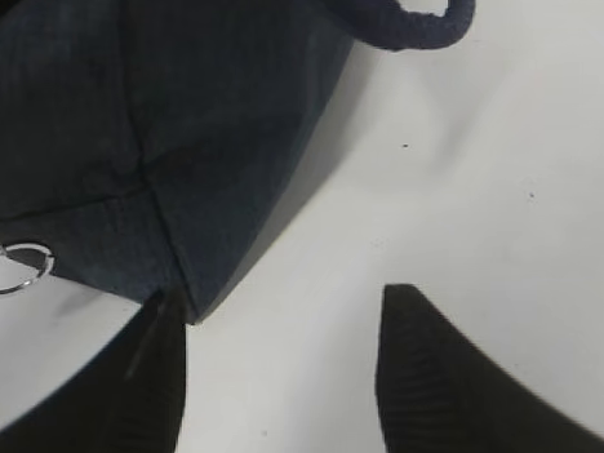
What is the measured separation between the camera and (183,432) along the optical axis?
266mm

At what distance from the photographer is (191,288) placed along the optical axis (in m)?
0.27

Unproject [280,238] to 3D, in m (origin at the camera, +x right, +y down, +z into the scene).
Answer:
(-0.011, 0.006, 0.314)

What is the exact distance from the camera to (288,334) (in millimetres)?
287

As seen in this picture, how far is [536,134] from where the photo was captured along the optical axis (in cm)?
34.3

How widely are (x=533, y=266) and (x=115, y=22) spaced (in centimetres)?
22.4

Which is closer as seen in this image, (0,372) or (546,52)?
(0,372)

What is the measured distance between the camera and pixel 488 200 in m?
0.32

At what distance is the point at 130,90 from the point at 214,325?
0.14 meters

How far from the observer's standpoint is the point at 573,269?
0.988 feet

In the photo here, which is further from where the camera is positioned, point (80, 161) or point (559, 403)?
point (559, 403)

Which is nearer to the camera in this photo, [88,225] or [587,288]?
[88,225]

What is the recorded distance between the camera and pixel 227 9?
0.609 ft

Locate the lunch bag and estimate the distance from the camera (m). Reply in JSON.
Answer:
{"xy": [192, 78], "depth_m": 0.192}

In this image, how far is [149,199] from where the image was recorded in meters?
0.22

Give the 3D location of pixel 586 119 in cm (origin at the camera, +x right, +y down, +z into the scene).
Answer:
(15.4, -5.8, 34.8)

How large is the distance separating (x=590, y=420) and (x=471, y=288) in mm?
70

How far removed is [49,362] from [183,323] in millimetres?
197
